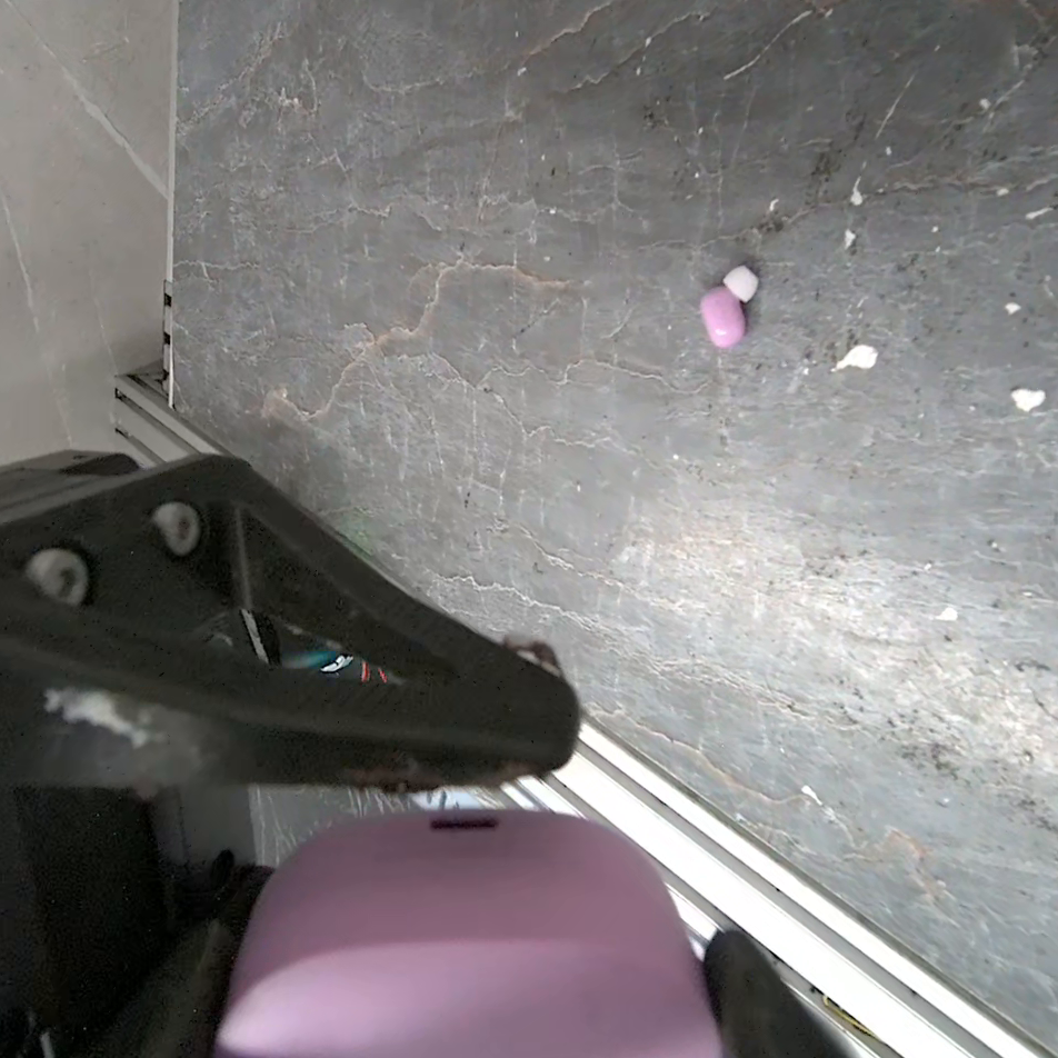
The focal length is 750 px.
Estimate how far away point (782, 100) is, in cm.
26.7
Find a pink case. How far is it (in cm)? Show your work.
Pixel: (465, 1038)
Endpoints: (229, 1001), (707, 1001)
Size in pixels = 707 − 229 = 478 px
Real size ≈ 5.2 cm
Distance from the camera = focal length × real size / size in pixels = 750 × 5.2 / 478 = 8.2 cm
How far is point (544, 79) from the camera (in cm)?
32.8
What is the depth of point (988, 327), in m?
0.240
